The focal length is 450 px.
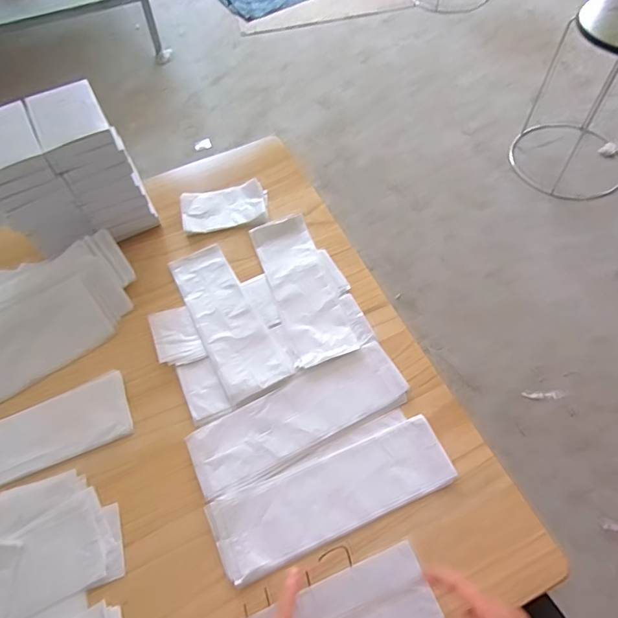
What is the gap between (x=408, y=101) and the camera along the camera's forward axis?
1447 millimetres

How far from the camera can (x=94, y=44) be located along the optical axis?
1671mm

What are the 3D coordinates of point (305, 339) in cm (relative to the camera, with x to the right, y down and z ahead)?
(-0.5, 3.9, 58.1)

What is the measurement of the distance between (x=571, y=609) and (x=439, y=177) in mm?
1096

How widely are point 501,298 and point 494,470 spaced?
0.742 m

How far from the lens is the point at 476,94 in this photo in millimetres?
1512

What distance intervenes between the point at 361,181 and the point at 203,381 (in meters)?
0.958

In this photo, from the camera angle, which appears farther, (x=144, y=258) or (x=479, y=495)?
(x=144, y=258)

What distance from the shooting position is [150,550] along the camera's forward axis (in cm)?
47.2

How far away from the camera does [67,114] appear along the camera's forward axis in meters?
0.565

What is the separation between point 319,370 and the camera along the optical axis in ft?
1.835

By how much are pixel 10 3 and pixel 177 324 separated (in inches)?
69.71

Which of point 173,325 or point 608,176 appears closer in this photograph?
point 173,325

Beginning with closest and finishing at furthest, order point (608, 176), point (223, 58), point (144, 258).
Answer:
point (144, 258) < point (608, 176) < point (223, 58)

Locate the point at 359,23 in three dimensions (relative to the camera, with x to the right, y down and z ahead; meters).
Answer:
(0.194, -1.091, 1.723)

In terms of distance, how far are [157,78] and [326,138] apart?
673mm

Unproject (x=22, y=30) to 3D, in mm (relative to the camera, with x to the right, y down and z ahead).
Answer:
(-1052, -1026, 1658)

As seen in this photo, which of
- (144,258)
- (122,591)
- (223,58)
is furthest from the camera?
(223,58)

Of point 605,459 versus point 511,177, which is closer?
point 605,459

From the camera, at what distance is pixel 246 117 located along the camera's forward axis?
1.520m

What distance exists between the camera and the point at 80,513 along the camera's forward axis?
1.571ft

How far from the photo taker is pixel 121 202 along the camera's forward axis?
0.625 metres

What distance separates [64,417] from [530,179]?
4.264 feet
